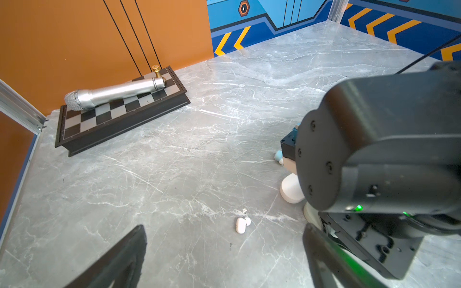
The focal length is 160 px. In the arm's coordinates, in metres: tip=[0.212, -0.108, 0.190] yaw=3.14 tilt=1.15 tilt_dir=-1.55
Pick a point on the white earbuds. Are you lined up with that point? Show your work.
White earbuds: at (241, 224)
Going straight down, the gripper lands at: (234, 261)
Error right in the picture ≈ 0.013 m
Error up in the picture ≈ 0.044 m
Picture right, in the arm's axes = (cos(yaw), sin(yaw)) = (cos(3.14), sin(3.14)) = (-1.000, 0.002)
Picture up, in the arm's axes = (-sin(yaw), cos(yaw)) = (-0.002, -1.000)
Move = error right · picture right + error up · picture up = 0.013 · (-1.000, 0.002) + 0.044 · (-0.002, -1.000) = (-0.013, -0.044) m
Goal = tip + move = (0.212, -0.108) + (-0.013, -0.044) = (0.199, -0.152) m
Distance to move = √((-0.013)² + (-0.044)²) = 0.046 m
Lined up (within 0.02 m)? 0.046 ≥ 0.02, so no
